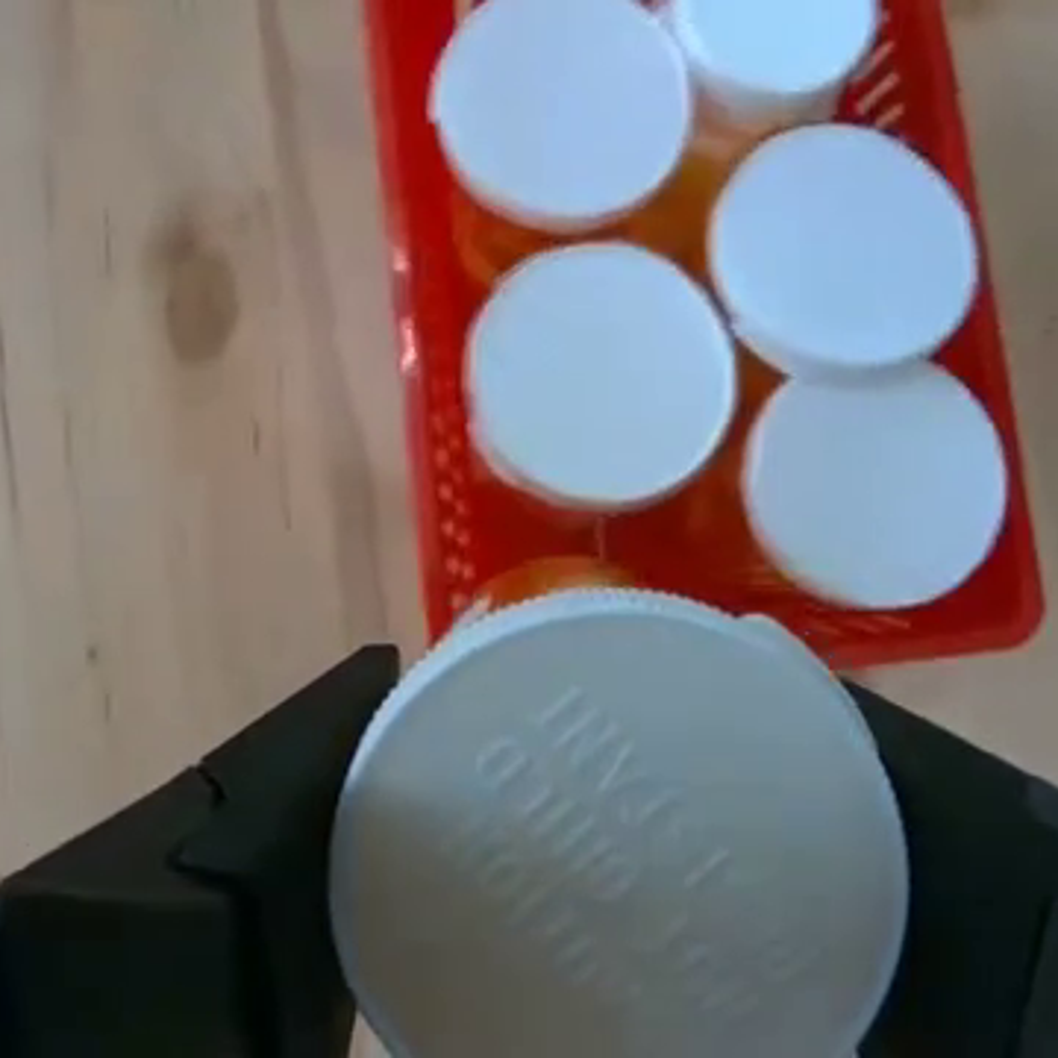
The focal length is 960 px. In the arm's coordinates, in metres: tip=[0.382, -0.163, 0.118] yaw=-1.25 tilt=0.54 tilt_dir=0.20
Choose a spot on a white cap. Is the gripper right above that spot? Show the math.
White cap: pixel (621, 883)
Going straight down, the gripper lands at: (594, 703)
Error right in the image ≈ -0.004 m
Error up in the image ≈ -0.015 m
Image right, in the arm's axes = (cos(yaw), sin(yaw)) = (cos(-1.25), sin(-1.25)) = (0.315, -0.949)
Image up, in the arm's axes = (-sin(yaw), cos(yaw)) = (0.949, 0.315)
Move = error right * image right + error up * image up = -0.004 * (0.315, -0.949) + (-0.015) * (0.949, 0.315) = (-0.015, -0.001) m
New position = tip + move = (0.382, -0.163) + (-0.015, -0.001) = (0.367, -0.164) m
Distance to move = sqrt((-0.015)^2 + (-0.001)^2) = 0.015 m
Lined up (within 0.02 m)? 0.015 < 0.02, so yes
